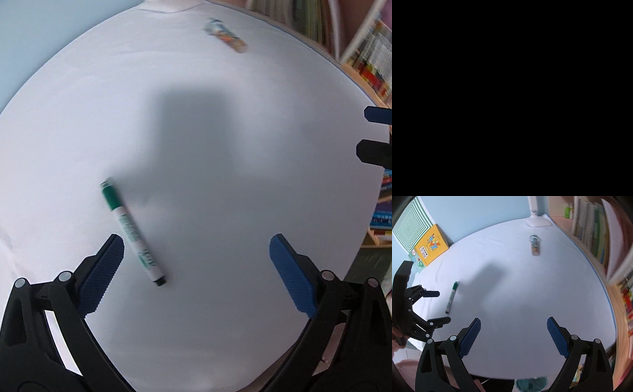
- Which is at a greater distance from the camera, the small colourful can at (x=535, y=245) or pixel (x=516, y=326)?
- the small colourful can at (x=535, y=245)
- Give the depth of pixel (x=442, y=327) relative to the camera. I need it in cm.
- approx. 21.3 cm
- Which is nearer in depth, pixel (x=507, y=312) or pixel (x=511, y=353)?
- pixel (x=511, y=353)
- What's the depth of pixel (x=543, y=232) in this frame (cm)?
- approx. 30.1 cm
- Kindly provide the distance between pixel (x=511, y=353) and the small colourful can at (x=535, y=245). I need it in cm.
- approx. 28.2 cm
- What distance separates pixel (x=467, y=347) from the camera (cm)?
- approx. 7.0 cm
